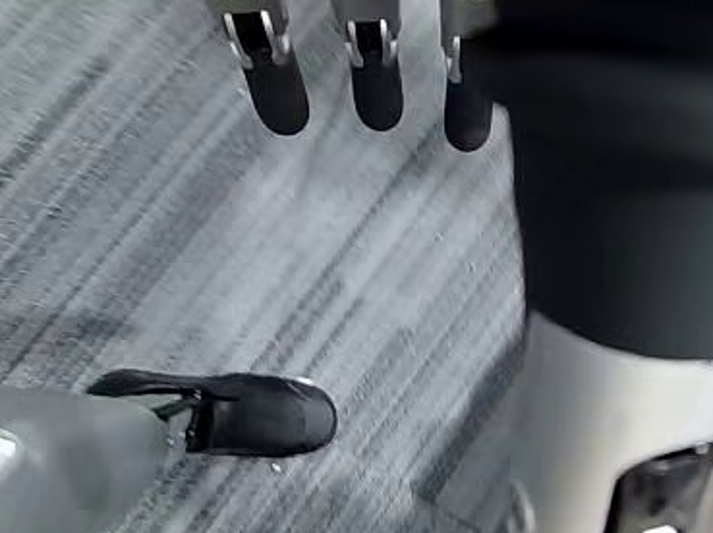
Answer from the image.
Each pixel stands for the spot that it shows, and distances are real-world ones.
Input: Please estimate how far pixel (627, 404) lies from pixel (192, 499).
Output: I get 21.7 inches.
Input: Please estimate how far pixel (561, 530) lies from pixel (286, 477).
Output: I get 20.5 inches.
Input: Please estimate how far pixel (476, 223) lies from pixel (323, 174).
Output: I get 6.3 inches.
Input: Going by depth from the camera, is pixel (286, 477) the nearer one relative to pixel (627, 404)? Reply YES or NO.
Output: NO
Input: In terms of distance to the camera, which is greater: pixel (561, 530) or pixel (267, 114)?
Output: Pixel (267, 114), it's more distant.
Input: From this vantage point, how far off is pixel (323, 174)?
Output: 22.8 inches.
